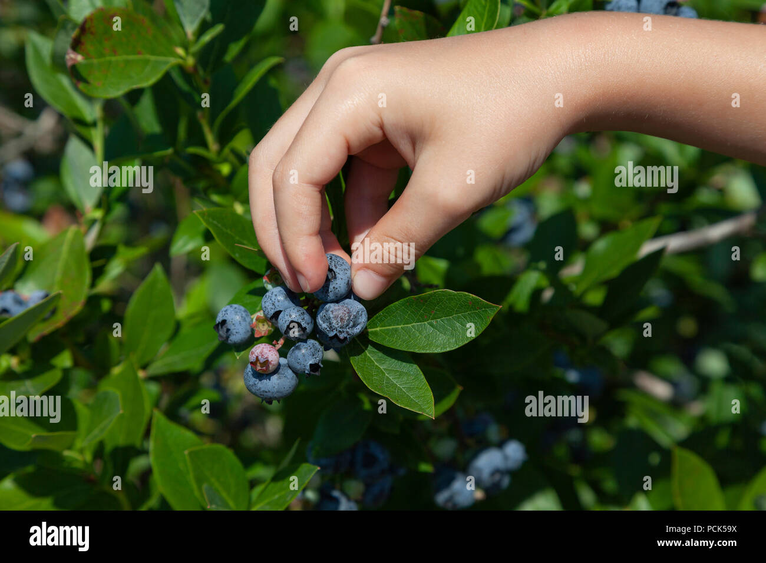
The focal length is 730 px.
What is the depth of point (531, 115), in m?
0.220
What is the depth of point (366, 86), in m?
0.220
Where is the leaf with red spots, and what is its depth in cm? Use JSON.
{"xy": [120, 52], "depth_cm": 26.7}
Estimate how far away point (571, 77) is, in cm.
22.3
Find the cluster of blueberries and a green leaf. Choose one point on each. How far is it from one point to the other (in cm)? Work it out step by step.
Cluster of blueberries: at (296, 329), depth ≈ 22.7 cm
Green leaf: at (431, 321), depth ≈ 22.8 cm
Gap in the image plane ≈ 4.2 cm
Depth gap = 22.8 - 22.7 = 0.1 cm
Distance = √(gap in the image plane² + depth gap²) = √(4.2² + 0.1²) = 4.2 cm
